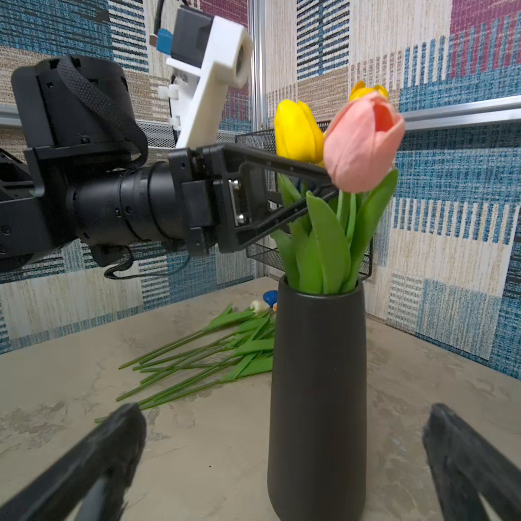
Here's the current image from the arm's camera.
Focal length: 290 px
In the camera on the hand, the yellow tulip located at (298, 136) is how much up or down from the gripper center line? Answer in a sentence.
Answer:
Aligning the fingers with the yellow tulip located at (298, 136), as seen in the wrist camera, takes a vertical move of 66 millimetres up.
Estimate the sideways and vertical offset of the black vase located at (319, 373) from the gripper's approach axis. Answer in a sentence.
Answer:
The sideways and vertical offset from the gripper's axis to the black vase located at (319, 373) is 29 millimetres right and 88 millimetres down.
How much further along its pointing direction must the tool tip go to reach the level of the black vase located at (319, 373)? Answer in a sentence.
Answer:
Depth-wise, along the approach, the black vase located at (319, 373) lies in front of the fingers by 101 millimetres.
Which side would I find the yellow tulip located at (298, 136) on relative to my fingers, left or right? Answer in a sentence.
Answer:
In the photo, the yellow tulip located at (298, 136) is found to the right of the gripper.
